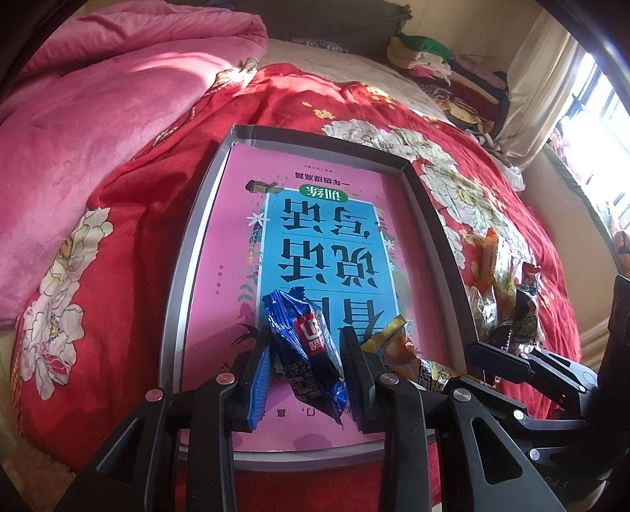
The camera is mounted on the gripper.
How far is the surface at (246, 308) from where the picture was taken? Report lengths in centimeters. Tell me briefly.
The depth of the surface at (246, 308) is 16.5 cm.
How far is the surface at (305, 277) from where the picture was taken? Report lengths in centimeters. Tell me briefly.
The depth of the surface at (305, 277) is 18.9 cm.
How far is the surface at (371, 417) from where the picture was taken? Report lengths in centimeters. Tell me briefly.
The depth of the surface at (371, 417) is 6.4 cm.
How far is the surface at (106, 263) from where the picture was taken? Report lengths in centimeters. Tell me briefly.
The depth of the surface at (106, 263) is 15.8 cm.
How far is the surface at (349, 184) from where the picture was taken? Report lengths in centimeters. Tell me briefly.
The depth of the surface at (349, 184) is 26.1 cm.
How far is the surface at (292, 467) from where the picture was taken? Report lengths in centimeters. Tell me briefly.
The depth of the surface at (292, 467) is 9.9 cm.
